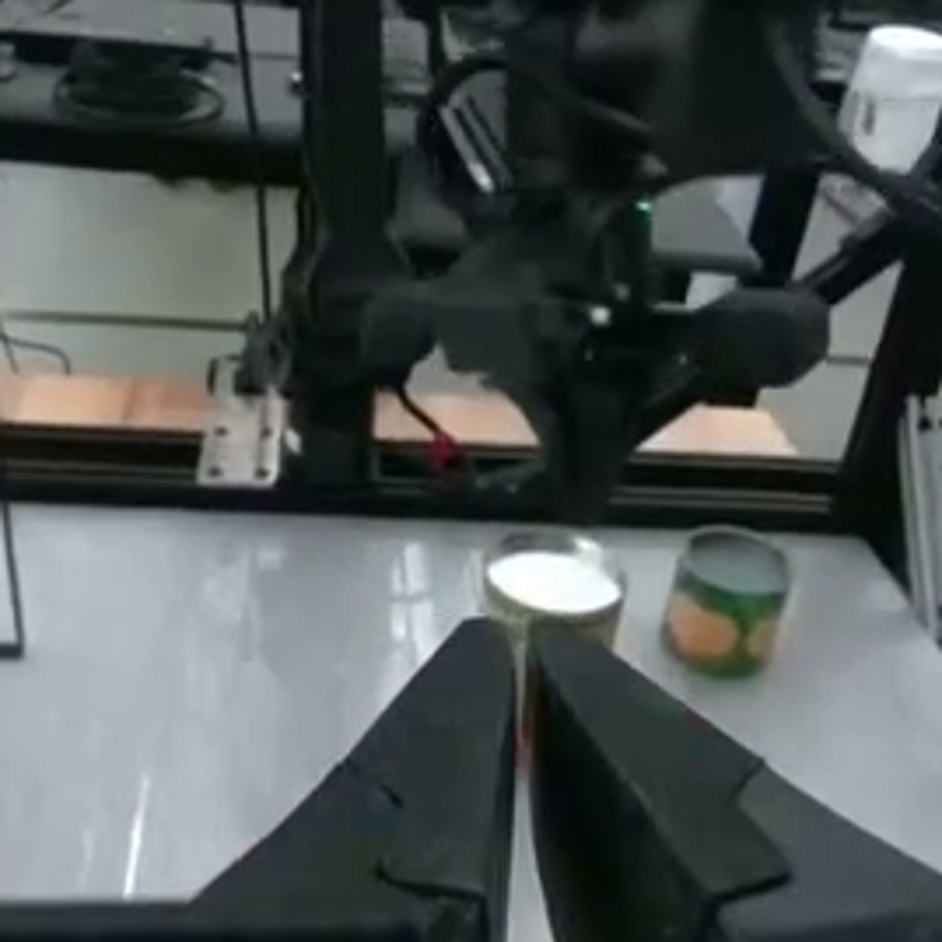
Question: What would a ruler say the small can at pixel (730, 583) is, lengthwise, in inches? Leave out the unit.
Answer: 3.2

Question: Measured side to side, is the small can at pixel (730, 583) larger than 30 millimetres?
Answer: yes

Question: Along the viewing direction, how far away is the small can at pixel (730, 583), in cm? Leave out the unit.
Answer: 60.5

